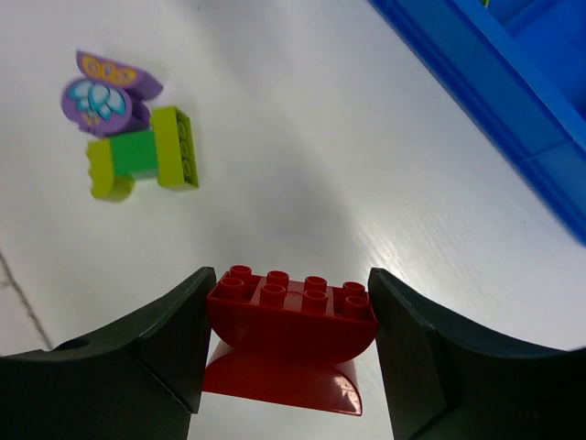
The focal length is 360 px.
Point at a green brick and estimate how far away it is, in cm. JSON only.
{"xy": [133, 148], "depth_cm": 28.5}
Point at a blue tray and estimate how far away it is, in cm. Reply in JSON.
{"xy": [509, 59], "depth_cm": 20.6}
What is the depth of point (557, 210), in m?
0.275
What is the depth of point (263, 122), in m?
0.306
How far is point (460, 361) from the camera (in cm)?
6.7
